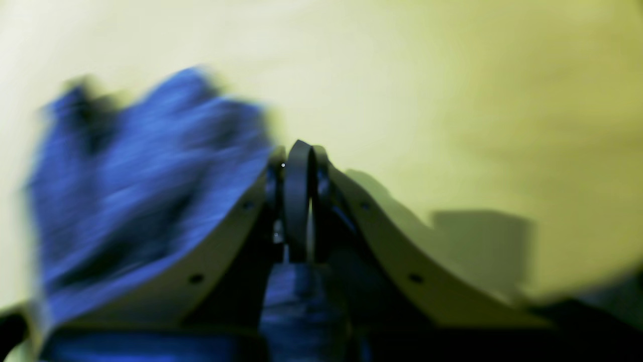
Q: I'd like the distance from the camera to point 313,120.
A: 16.2 cm from the camera.
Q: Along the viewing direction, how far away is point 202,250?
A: That's 6.7 cm.
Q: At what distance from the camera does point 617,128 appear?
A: The camera is 12.2 cm from point 617,128.
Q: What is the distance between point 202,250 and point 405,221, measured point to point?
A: That's roughly 11.1 cm.
